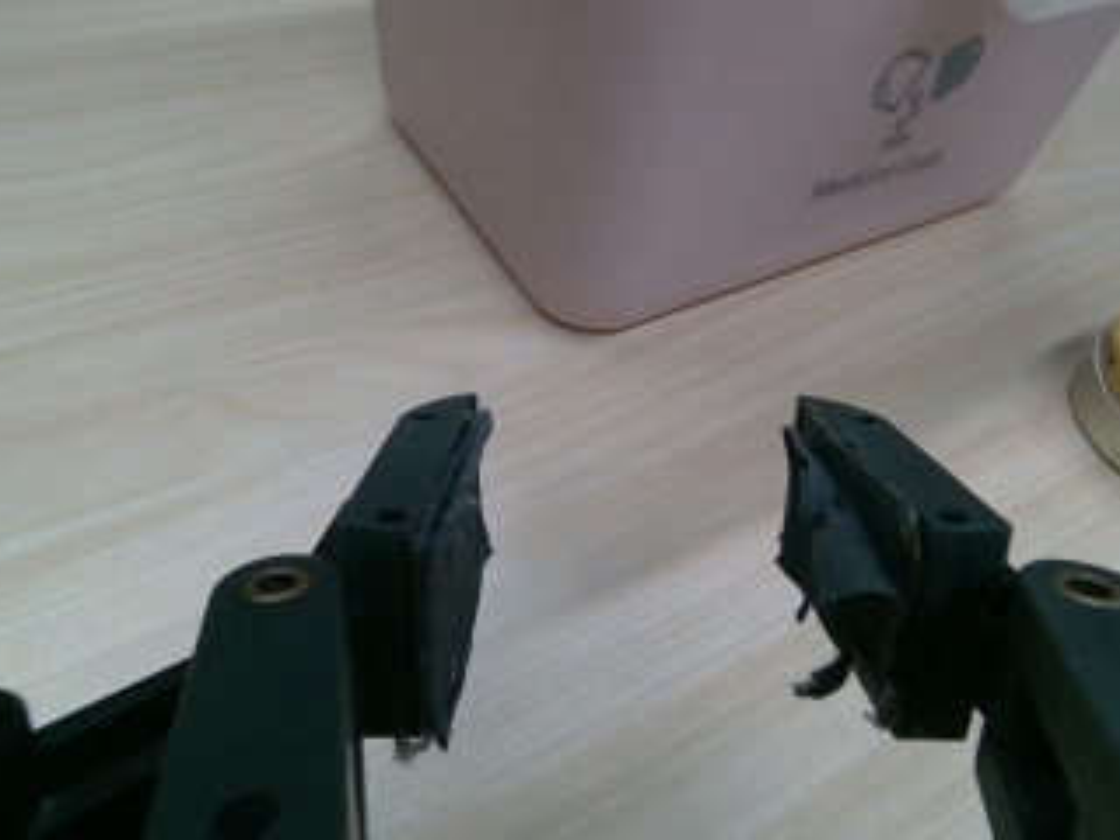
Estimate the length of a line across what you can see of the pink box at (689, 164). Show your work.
True size ≈ 21.5 cm
Edges: (428, 164), (1030, 164)
Size in the image = 1030 − 428 = 602 px
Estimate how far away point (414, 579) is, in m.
0.07
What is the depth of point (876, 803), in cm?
14.5
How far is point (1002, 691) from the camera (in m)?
0.07
